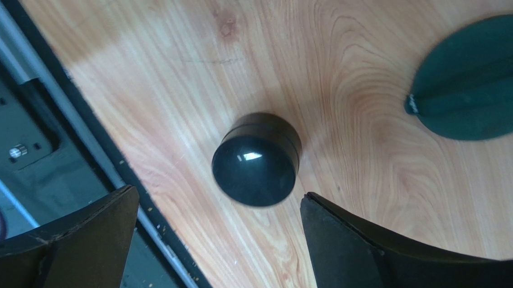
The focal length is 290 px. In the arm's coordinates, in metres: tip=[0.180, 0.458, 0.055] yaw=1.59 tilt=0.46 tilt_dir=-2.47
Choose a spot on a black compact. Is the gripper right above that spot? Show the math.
Black compact: at (258, 153)
Spot straight below the gripper: (225, 181)
Error right in the picture ~ 0.016 m
Error up in the picture ~ 0.021 m
Picture right, in the arm's axes = (cos(yaw), sin(yaw)) = (cos(1.59), sin(1.59)) = (-0.019, 1.000)
Picture up, in the arm's axes = (-sin(yaw), cos(yaw)) = (-1.000, -0.019)
Move = error right * picture right + error up * picture up = 0.016 * (-0.019, 1.000) + 0.021 * (-1.000, -0.019) = (-0.021, 0.016) m
Target = tip + move = (0.180, 0.458) + (-0.021, 0.016) = (0.159, 0.474) m
Length of the move = sqrt((-0.021)**2 + 0.016**2) = 0.026 m
Lined up (within 0.02 m)? 0.026 >= 0.02, so no
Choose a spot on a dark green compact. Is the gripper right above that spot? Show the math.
Dark green compact: at (459, 98)
Spot straight below the gripper: (225, 181)
Error right in the picture ~ 0.099 m
Error up in the picture ~ 0.050 m
Picture right, in the arm's axes = (cos(yaw), sin(yaw)) = (cos(1.59), sin(1.59)) = (-0.019, 1.000)
Picture up, in the arm's axes = (-sin(yaw), cos(yaw)) = (-1.000, -0.019)
Move = error right * picture right + error up * picture up = 0.099 * (-0.019, 1.000) + 0.050 * (-1.000, -0.019) = (-0.052, 0.098) m
Target = tip + move = (0.180, 0.458) + (-0.052, 0.098) = (0.128, 0.556) m
Length of the move = sqrt((-0.052)**2 + 0.098**2) = 0.111 m
Lined up (within 0.02 m)? 0.111 >= 0.02, so no
